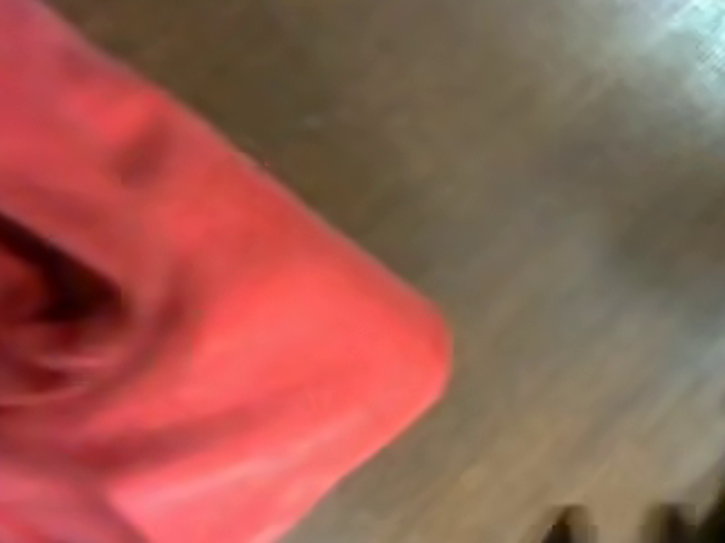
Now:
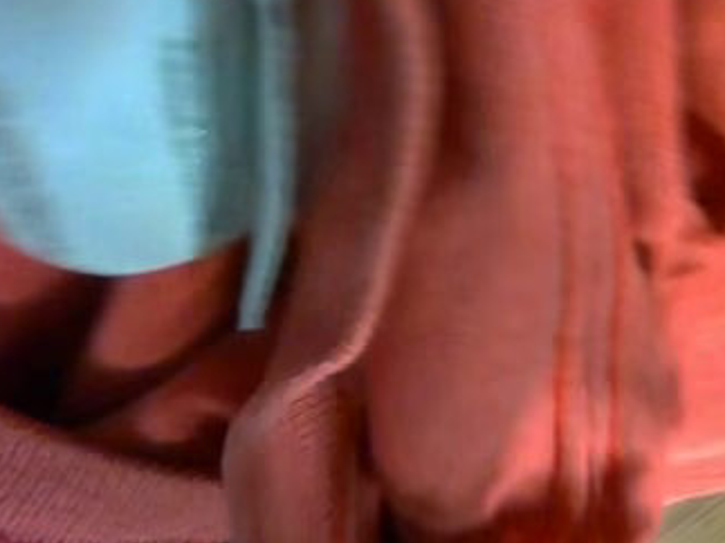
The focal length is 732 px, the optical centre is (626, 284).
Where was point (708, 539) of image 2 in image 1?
out of view
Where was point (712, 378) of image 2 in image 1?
[411, 397]
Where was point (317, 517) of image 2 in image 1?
moved
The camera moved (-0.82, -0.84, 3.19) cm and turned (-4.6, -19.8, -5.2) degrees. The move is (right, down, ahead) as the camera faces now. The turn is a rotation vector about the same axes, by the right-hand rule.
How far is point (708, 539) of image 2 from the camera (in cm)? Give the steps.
In image 1: out of view, so can't triangulate
Estimated depth ≈ 17.6 cm
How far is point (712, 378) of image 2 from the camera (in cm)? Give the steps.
In image 1: (411, 397)
Lens distortion: small
Corrected for the turn = (411, 397) rotated by (4.6, 19.8, 5.2) degrees = (664, 326)
Parallax in y = 326 - 378 = -52 px
Pixels from centre = 326 - 284 = 42 px
Depth = (focal length * move down - pixels from centre * move ahead) / parallax = (732 * (-0.84) - 42 * 3.19) / (-52) = (-614.88 - 133.98) / (-52) = -748.86 / (-52) = 14.4 cm
